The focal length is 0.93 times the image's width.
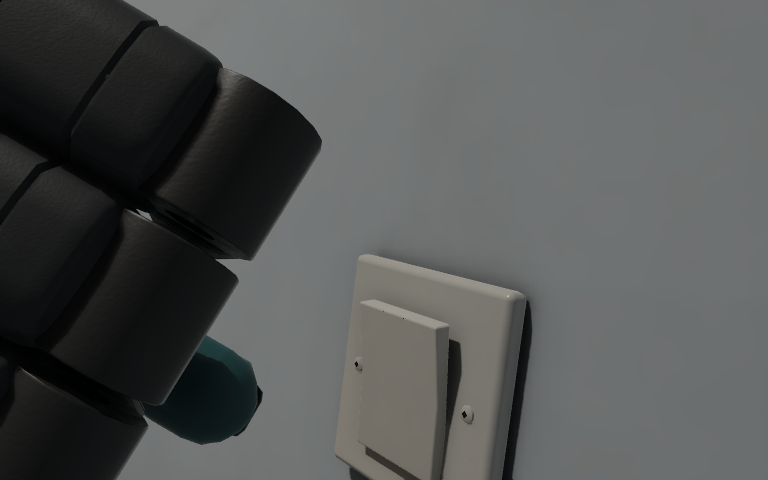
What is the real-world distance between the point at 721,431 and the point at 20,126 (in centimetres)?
17.0

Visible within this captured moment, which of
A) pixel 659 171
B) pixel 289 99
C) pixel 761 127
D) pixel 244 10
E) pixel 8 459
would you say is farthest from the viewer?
pixel 244 10

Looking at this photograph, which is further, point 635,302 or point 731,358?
point 635,302

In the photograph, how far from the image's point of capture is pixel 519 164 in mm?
236

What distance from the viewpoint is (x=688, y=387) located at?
0.19 m

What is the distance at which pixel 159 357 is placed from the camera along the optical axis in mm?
112

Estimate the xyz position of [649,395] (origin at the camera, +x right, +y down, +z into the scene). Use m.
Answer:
(0.072, 0.042, 0.195)

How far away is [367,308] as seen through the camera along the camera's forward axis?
0.27 meters

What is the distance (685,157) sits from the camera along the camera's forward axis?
19.1 cm

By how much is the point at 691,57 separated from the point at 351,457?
0.628 ft

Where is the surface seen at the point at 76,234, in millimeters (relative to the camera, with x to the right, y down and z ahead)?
(-47, -1, 109)

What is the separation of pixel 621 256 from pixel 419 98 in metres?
0.11

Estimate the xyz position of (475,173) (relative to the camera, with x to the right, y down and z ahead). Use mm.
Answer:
(32, -23, 252)

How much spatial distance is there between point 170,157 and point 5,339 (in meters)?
0.04

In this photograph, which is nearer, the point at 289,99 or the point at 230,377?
the point at 230,377

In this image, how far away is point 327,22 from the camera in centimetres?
33.4

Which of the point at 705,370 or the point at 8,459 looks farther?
the point at 705,370

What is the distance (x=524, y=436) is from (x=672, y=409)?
0.05 metres

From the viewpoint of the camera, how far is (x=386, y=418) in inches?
10.34

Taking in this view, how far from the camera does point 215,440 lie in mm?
205

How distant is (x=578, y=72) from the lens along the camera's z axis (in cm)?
22.0

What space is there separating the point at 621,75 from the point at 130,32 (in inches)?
5.67

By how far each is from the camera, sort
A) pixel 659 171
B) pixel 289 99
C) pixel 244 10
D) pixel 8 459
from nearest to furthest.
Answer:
pixel 8 459
pixel 659 171
pixel 289 99
pixel 244 10
